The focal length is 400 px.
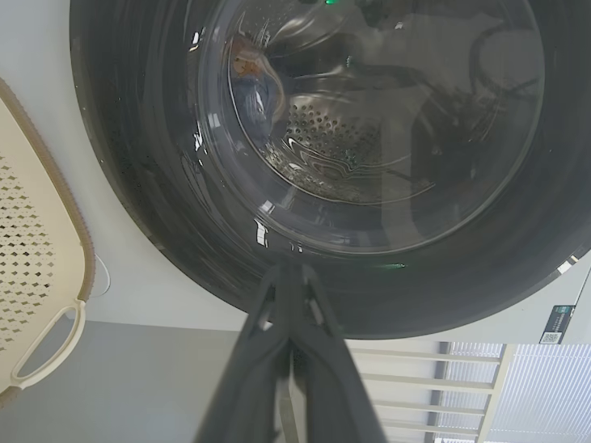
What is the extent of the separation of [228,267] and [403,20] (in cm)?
27.7

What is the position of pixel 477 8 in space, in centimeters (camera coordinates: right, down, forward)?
(13.9, -16.2, 29.1)

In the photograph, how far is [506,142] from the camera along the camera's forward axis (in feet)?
1.063

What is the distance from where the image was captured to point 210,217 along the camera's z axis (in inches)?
15.18

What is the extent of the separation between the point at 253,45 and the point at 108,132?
0.146m

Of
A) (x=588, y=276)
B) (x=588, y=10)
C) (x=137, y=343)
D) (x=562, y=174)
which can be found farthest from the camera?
(x=137, y=343)

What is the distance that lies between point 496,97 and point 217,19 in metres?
0.235

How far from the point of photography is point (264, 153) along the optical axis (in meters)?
0.392

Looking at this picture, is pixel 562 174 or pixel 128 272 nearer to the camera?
pixel 562 174

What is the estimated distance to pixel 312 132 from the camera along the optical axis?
0.382 metres

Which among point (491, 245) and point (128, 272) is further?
point (128, 272)

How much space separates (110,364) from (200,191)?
49.1 cm

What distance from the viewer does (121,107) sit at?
1.081 feet

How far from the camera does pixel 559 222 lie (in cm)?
32.3

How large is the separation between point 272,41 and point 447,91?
0.157m

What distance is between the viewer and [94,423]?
66.4 cm

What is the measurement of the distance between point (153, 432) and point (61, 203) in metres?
0.609

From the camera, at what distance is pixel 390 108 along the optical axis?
0.358 metres

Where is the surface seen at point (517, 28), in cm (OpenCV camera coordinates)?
(16.7, -14.6, 28.8)

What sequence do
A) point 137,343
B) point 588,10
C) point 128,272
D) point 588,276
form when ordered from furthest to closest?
point 137,343 → point 128,272 → point 588,276 → point 588,10

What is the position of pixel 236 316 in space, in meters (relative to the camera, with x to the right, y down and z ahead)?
(-0.075, 0.121, 0.512)

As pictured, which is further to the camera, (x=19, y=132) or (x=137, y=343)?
(x=137, y=343)

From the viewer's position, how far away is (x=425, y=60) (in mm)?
328
